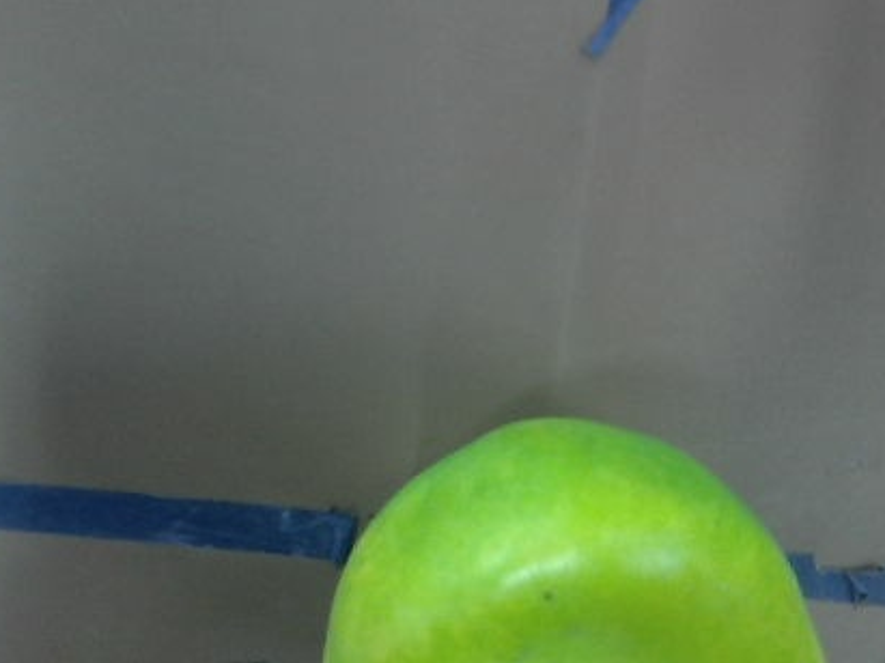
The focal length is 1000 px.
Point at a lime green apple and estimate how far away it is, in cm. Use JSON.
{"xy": [571, 644], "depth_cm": 14.3}
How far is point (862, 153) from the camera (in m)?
0.196
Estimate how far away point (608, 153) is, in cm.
19.3
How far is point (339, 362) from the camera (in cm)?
19.6
